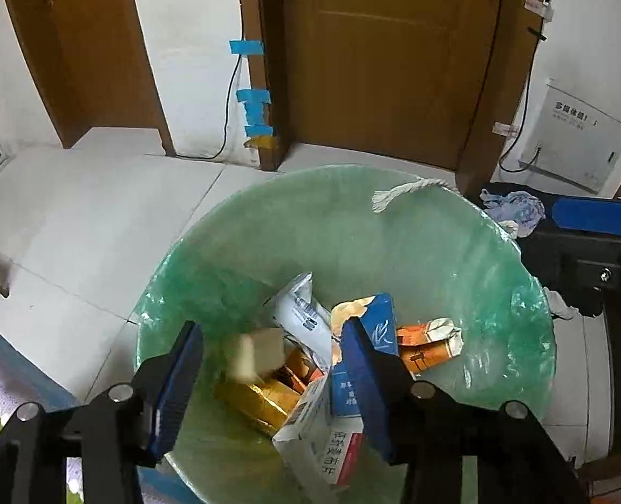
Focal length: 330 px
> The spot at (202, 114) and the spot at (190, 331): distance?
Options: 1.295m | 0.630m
1.295m
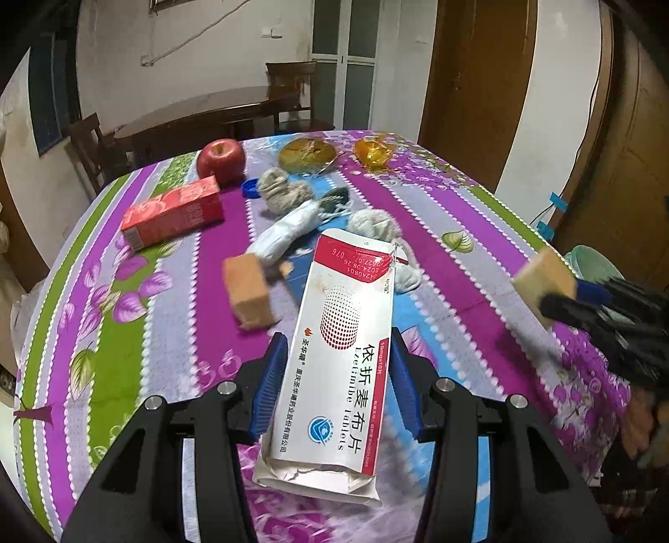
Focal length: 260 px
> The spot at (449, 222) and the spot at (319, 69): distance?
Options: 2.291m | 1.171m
2.291m
